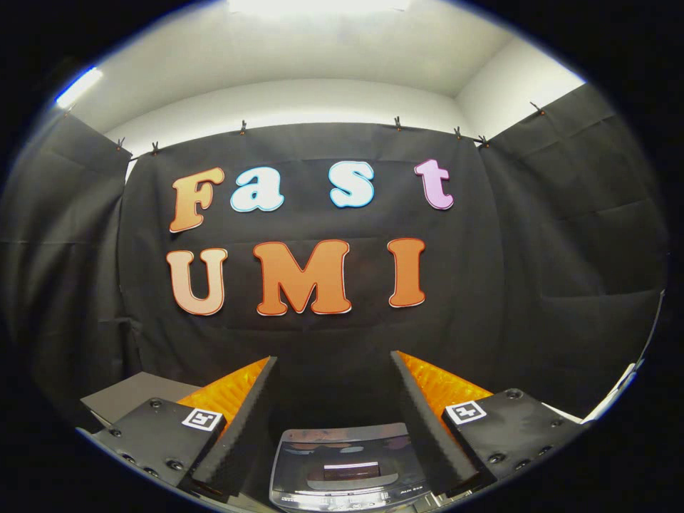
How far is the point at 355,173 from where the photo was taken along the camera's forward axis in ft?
3.20

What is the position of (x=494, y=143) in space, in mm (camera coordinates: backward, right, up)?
(-1044, 999, 840)

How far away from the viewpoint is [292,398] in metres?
0.82

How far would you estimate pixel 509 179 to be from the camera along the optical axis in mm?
994

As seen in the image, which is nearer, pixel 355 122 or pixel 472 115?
pixel 355 122

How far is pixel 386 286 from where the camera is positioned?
36.75 inches

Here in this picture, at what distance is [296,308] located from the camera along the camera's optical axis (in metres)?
0.88

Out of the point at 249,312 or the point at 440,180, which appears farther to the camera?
the point at 440,180

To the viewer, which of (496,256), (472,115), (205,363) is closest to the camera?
(205,363)

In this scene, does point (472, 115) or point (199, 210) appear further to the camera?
point (472, 115)

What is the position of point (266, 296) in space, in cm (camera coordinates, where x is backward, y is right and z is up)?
(-86.3, -29.7, -17.9)

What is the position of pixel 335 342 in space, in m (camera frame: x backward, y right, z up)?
(-0.886, -0.022, -0.405)

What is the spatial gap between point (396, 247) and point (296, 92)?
4.498 ft

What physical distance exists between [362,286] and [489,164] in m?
1.18

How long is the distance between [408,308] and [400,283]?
0.421 ft

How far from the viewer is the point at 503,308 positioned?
1.00 metres

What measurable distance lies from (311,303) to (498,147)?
1514mm

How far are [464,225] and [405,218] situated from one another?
0.34 meters

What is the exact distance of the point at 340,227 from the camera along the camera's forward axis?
0.93 metres

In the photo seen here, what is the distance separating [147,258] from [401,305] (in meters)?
1.20

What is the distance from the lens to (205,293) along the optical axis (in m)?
0.83

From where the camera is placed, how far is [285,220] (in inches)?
35.81

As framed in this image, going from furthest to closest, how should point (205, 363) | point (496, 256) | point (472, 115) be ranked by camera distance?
point (472, 115) > point (496, 256) > point (205, 363)
